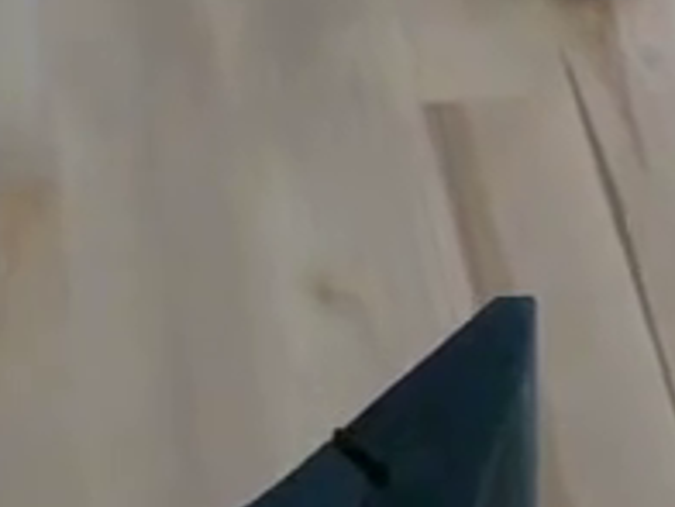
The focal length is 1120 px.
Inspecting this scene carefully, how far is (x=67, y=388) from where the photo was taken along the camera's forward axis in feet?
0.786

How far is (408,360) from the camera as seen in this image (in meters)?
0.257

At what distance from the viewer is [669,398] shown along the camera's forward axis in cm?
26.6

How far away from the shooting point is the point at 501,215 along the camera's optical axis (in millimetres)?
277

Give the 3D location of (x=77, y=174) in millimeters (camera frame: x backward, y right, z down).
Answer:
(-258, -54, -18)

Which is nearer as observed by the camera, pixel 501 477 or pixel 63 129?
pixel 501 477

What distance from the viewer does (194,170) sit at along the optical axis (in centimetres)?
26.5

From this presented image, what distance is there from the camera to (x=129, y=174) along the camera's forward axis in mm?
261

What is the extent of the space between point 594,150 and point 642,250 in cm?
3.0

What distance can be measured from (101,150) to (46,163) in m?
0.012

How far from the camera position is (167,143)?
266mm

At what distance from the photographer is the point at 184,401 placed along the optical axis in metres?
0.243

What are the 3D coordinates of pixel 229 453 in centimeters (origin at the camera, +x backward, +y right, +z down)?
(-24.1, -2.0, 4.0)

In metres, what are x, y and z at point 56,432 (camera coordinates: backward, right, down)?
(-0.236, -0.052, 0.034)

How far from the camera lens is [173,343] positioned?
24.8 centimetres

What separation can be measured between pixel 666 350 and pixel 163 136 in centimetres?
13.0

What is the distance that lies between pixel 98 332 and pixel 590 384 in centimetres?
11.0

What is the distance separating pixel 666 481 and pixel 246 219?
11.4 centimetres

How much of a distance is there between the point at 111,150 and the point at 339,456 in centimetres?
19.7
